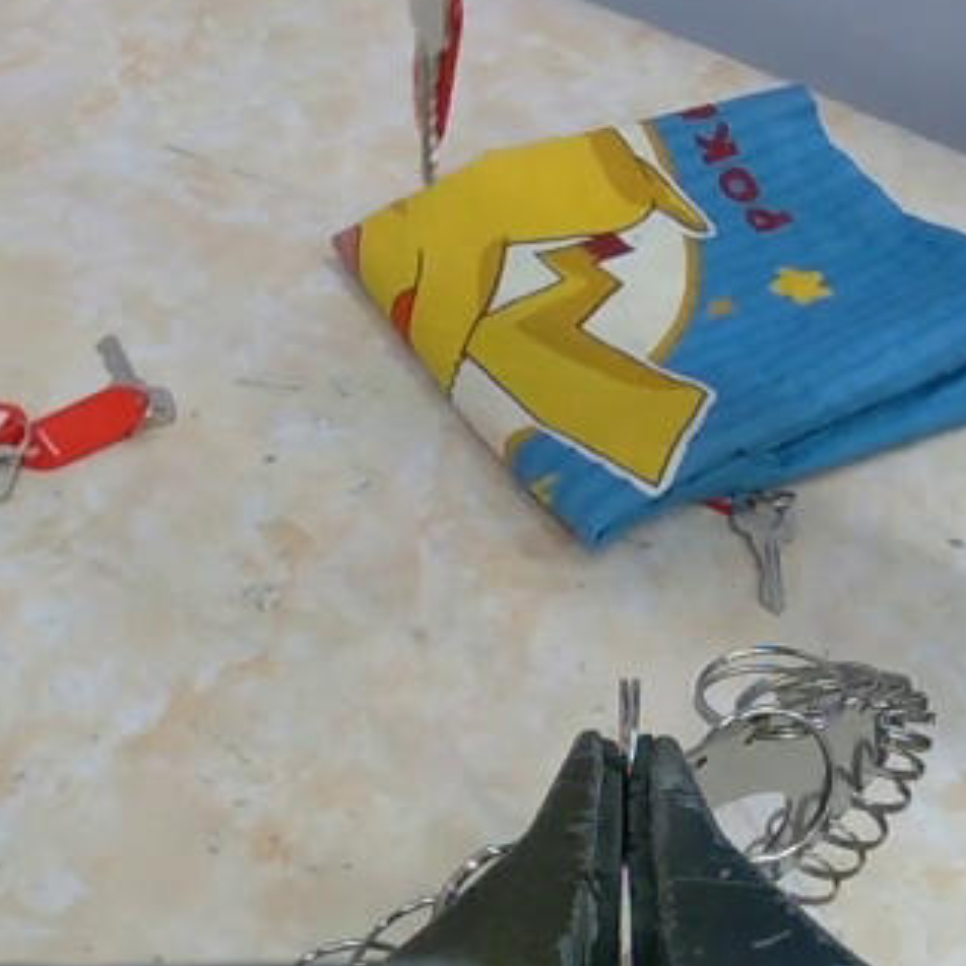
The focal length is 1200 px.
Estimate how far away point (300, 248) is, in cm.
49.3
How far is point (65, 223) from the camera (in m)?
0.480
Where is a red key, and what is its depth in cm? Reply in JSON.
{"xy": [99, 422], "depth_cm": 40.7}
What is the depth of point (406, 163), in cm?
54.6
